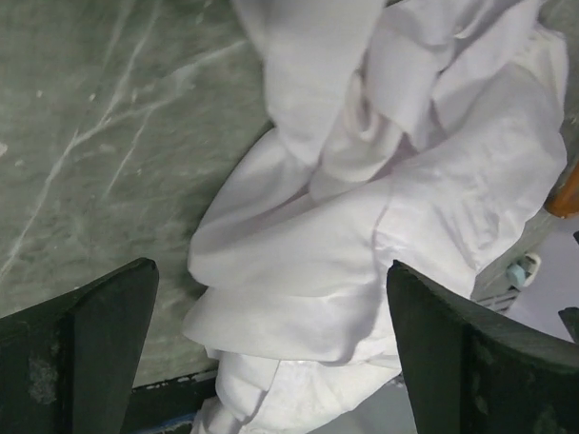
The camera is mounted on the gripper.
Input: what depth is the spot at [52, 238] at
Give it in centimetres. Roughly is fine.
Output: 23
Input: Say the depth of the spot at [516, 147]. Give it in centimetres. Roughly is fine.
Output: 33
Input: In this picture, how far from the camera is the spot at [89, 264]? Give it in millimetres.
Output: 255
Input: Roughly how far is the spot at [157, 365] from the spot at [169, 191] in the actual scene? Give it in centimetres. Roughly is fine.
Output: 17
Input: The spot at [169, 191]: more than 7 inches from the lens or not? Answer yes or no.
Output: Yes.
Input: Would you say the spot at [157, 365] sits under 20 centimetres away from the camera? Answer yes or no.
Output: No.
